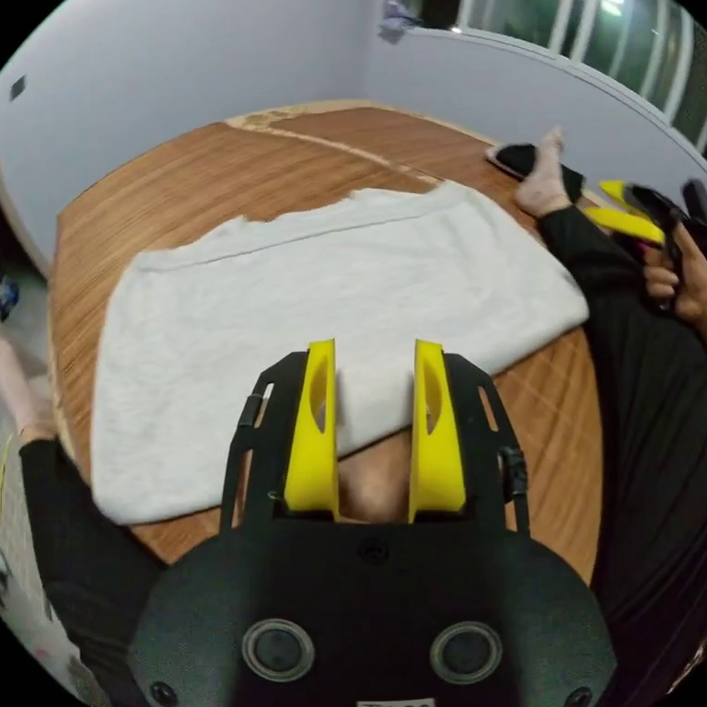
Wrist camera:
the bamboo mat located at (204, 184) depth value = 46.7 centimeters
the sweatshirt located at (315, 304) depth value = 27.9 centimeters
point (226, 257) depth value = 32.1 centimeters
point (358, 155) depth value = 54.9 centimeters
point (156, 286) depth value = 29.0 centimeters
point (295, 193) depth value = 43.1 centimeters
